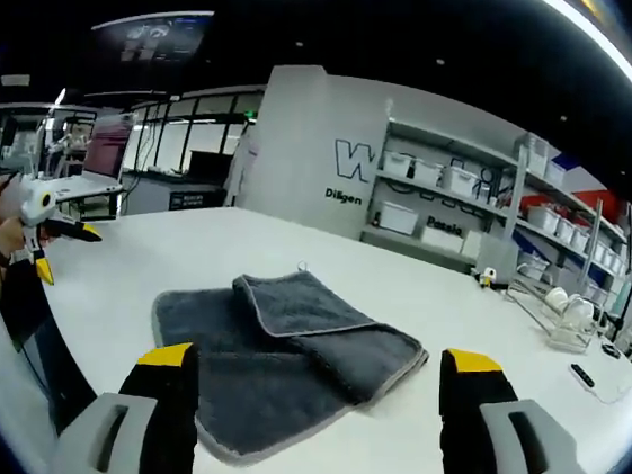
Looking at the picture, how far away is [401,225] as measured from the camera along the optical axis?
2.39m

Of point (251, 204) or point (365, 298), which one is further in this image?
point (251, 204)

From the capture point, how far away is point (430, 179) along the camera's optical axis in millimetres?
2125

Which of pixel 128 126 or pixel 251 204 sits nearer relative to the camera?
pixel 128 126

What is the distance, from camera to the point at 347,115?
2694 mm

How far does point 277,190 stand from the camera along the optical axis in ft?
9.70

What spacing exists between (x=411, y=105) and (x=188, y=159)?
4098 millimetres

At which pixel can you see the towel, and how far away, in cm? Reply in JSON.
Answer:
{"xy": [278, 350], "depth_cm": 29.0}

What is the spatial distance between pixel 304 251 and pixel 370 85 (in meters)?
2.73

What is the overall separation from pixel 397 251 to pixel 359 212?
25.52 inches

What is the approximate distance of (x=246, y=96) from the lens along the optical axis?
3598mm

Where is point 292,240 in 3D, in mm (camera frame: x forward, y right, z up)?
(943, -93, -13)

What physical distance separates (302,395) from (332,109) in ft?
10.10

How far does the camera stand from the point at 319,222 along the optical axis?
297.9 cm

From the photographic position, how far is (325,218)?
2.96 metres

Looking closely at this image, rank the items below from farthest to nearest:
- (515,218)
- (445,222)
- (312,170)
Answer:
(312,170), (445,222), (515,218)

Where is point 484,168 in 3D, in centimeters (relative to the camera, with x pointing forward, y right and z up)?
(229.3, 205.6, 85.2)

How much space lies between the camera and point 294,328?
0.33 meters
